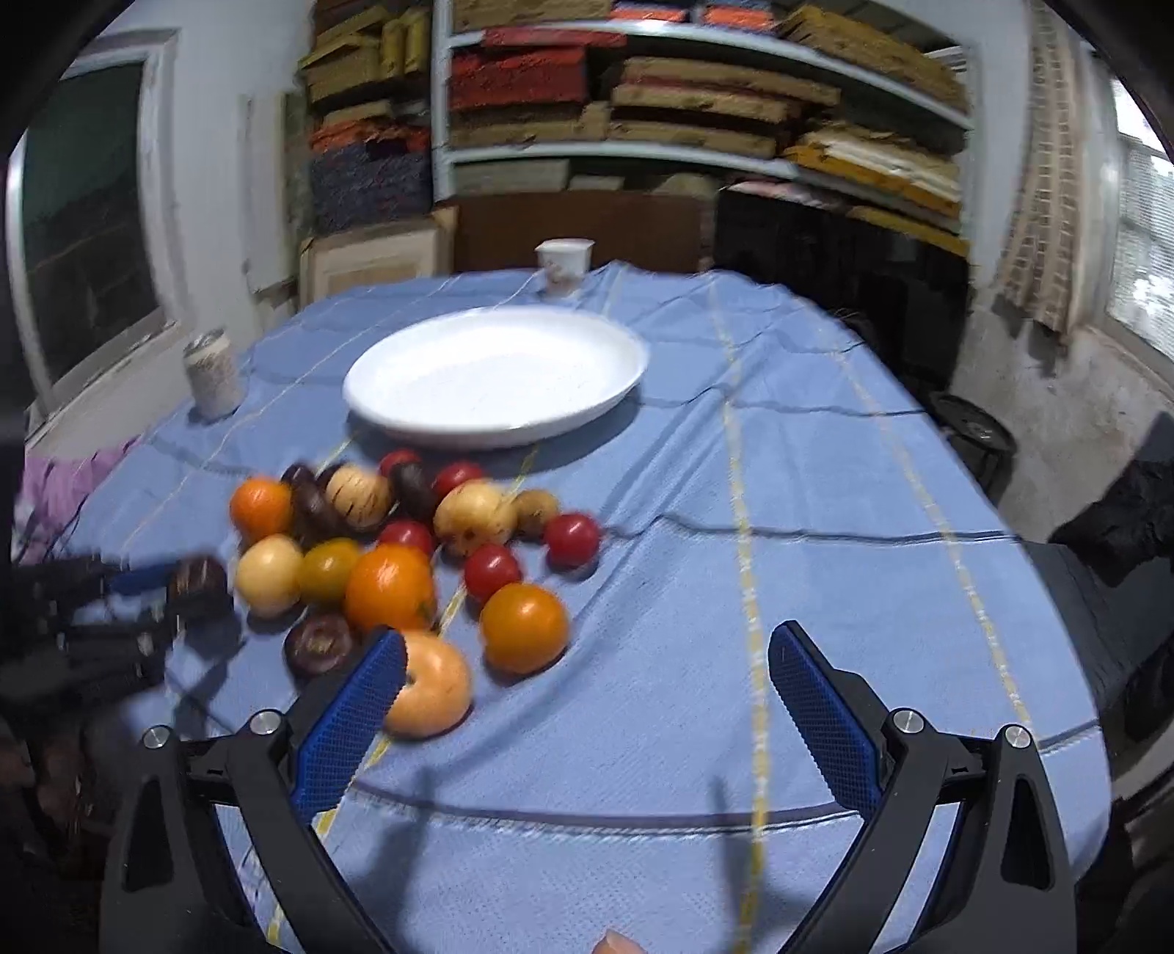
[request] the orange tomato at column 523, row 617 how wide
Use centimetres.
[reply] Roughly 3.5 centimetres.
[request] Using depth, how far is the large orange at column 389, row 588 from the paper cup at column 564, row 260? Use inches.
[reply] About 21.3 inches apart.
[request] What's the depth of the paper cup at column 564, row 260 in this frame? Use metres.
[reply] 0.564 metres from the camera.
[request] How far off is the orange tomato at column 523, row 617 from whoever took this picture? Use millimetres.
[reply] Depth: 173 millimetres.
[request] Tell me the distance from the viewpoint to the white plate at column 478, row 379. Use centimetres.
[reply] Roughly 39.0 centimetres.
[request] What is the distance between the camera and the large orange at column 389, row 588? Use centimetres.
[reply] Around 17.3 centimetres.
